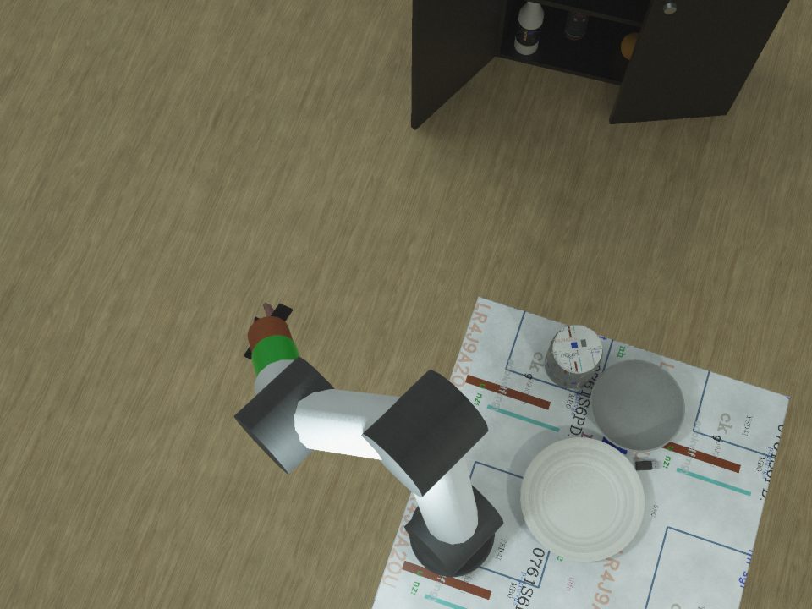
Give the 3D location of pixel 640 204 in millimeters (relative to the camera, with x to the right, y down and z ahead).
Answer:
(570, -243, 2768)

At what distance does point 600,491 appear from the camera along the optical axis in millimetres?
1872

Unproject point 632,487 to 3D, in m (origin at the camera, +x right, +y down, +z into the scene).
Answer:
(0.369, 0.299, 1.861)

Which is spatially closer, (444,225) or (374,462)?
(374,462)

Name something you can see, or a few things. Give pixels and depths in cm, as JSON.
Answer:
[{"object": "plate", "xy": [582, 499], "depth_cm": 186.8}, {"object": "bowl", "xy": [637, 405], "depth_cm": 191.9}]

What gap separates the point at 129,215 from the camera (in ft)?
9.050

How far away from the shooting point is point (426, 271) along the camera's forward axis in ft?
8.895

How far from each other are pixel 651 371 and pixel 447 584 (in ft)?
1.606

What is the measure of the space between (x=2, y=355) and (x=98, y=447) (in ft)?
1.062

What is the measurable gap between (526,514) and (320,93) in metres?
1.406

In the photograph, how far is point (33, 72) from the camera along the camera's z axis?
9.468ft

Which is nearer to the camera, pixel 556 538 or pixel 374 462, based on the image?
pixel 556 538

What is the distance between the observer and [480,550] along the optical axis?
5.941 feet

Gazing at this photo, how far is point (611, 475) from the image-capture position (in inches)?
73.90

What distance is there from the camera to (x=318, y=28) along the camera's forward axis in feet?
9.604

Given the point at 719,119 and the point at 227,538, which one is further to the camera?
the point at 719,119

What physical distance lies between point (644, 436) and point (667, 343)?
79.4 cm

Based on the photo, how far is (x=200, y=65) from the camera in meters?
2.892
